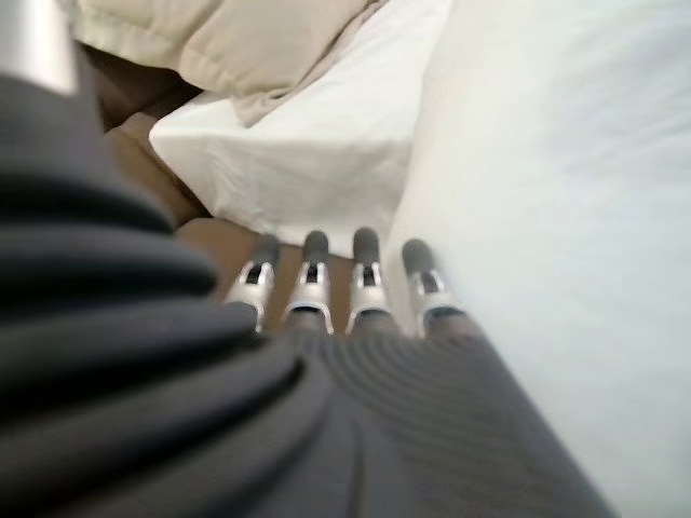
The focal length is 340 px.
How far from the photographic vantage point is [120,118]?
0.499m

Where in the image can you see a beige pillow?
[227,38]

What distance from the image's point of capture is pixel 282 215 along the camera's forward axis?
459 mm

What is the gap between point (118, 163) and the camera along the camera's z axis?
18.95 inches

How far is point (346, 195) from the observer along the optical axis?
393 mm

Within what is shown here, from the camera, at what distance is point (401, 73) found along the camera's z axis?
368 mm

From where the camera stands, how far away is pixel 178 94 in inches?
20.23

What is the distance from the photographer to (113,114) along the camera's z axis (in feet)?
1.619

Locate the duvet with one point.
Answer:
[560, 194]

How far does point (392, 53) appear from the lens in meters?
0.391
